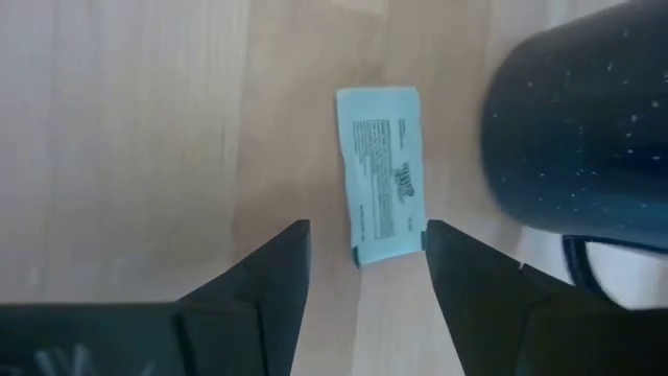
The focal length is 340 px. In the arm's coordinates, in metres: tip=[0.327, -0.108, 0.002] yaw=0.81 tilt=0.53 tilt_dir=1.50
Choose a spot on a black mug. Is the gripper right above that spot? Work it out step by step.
Black mug: pixel (576, 146)
Where the gripper would land: (346, 237)
Offset right in the image ≈ 0.062 m
Offset up in the image ≈ 0.032 m
Image right, in the arm's axes = (cos(yaw), sin(yaw)) = (cos(0.81), sin(0.81)) = (0.689, 0.724)
Image up, in the arm's axes = (-sin(yaw), cos(yaw)) = (-0.724, 0.689)
Move = offset right × image right + offset up × image up = 0.062 × (0.689, 0.724) + 0.032 × (-0.724, 0.689) = (0.020, 0.067) m
New position = tip + move = (0.327, -0.108) + (0.020, 0.067) = (0.347, -0.041) m
Length of the move = √(0.020² + 0.067²) = 0.070 m
Lined up (within 0.02 m)? 0.070 ≥ 0.02, so no
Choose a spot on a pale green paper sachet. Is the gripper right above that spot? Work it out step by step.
Pale green paper sachet: pixel (383, 184)
Where the gripper would land: (346, 237)
Offset right in the image ≈ 0.015 m
Offset up in the image ≈ 0.019 m
Image right, in the arm's axes = (cos(yaw), sin(yaw)) = (cos(0.81), sin(0.81)) = (0.689, 0.724)
Image up, in the arm's axes = (-sin(yaw), cos(yaw)) = (-0.724, 0.689)
Move = offset right × image right + offset up × image up = 0.015 × (0.689, 0.724) + 0.019 × (-0.724, 0.689) = (-0.003, 0.024) m
New position = tip + move = (0.327, -0.108) + (-0.003, 0.024) = (0.324, -0.084) m
Length of the move = √((-0.003)² + 0.024²) = 0.024 m
Lined up (within 0.02 m)? 0.024 ≥ 0.02, so no
